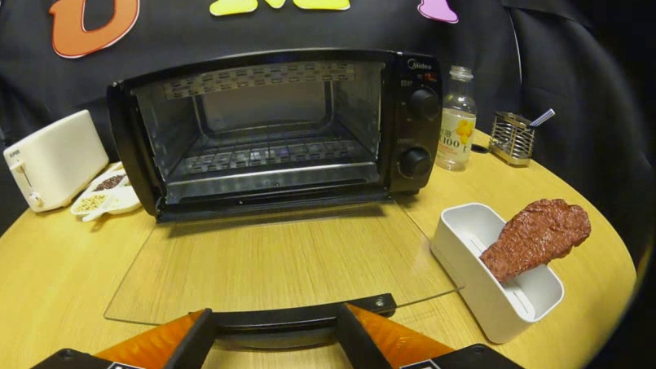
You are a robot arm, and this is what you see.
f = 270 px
1. Of point x=140, y=310 and the black electric oven at x=273, y=133, which is a longer way from the camera?
The black electric oven at x=273, y=133
2. Depth comparison between point x=168, y=335 and point x=139, y=86: which is farther?
Point x=139, y=86
3. Compare point x=133, y=296 with point x=325, y=88: which one is closer to the camera?
Point x=133, y=296
4. How far does point x=480, y=154 lie from the point of view of this shot? No need to be exact. Spell it out.
Forty-seven centimetres
5. Calculate the distance from the black electric oven at x=273, y=133 to point x=420, y=175. No need to be exact. Spell it out.
Twenty-six centimetres
